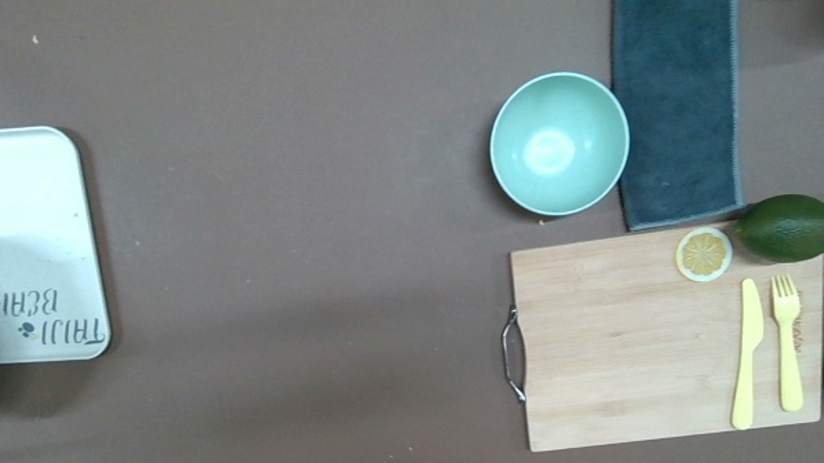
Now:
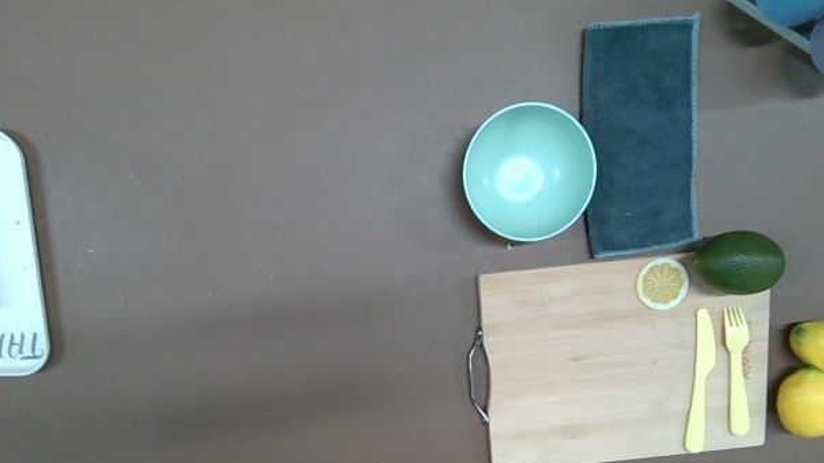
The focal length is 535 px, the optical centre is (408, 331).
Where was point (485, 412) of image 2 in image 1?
[521, 391]
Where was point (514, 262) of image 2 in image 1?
[547, 238]
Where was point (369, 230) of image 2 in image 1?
[400, 212]
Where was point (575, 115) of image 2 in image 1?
[606, 83]
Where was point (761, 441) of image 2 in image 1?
[816, 417]
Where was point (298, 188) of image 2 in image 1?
[329, 173]
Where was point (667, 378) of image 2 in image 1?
[711, 352]
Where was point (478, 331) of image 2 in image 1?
[512, 309]
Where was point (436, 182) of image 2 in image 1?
[465, 160]
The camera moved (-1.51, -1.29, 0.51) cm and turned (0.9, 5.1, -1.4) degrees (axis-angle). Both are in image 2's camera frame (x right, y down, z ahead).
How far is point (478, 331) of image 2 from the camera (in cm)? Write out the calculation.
In image 1: (512, 309)
Lens distortion: small
Without the rotation = (512, 309) rotated by (-0.9, -5.1, 1.4) degrees = (464, 320)
Shift in x = 464 - 478 = -14 px
Pixels from centre = 464 - 408 = 56 px
Depth = (focal length * move right - pixels from centre * move ahead) / shift = (535 * (-1.51) - 56 * 0.51) / (-14) = (-807.85 - 28.56) / (-14) = -836.41 / (-14) = 59.7 cm
